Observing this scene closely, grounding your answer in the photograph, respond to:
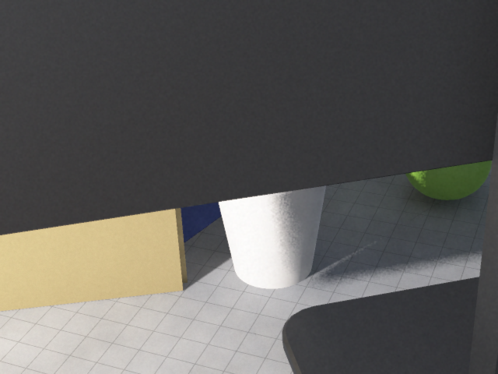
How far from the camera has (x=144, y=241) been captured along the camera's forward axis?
0.54m

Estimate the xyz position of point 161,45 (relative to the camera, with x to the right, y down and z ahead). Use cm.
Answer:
(-3.3, -5.4, 33.1)

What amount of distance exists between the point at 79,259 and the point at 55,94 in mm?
222

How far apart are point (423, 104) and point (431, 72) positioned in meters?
0.01

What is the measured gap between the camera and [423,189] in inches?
24.64

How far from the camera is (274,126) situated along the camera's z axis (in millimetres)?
358

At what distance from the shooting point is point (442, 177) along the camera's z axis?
0.61 metres

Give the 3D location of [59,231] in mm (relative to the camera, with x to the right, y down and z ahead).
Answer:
(-114, 27, 524)

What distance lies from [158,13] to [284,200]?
0.21 m

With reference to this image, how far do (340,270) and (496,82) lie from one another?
0.741 ft

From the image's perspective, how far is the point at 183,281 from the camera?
1.849ft

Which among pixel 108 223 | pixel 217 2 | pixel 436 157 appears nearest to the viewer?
pixel 217 2

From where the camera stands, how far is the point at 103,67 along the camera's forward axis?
330 mm

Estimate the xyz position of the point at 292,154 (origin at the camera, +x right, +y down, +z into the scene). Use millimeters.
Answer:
(19, -14, 367)

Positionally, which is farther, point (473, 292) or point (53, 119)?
point (473, 292)

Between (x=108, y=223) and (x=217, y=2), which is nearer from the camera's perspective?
(x=217, y=2)

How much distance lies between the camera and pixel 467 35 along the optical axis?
14.10 inches

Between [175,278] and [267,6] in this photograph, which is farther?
[175,278]

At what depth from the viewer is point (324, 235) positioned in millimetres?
607

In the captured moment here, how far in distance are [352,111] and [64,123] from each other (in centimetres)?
11.8

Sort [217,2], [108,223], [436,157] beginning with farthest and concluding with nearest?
[108,223], [436,157], [217,2]

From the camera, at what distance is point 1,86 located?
12.76 inches

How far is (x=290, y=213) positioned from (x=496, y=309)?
0.491 ft
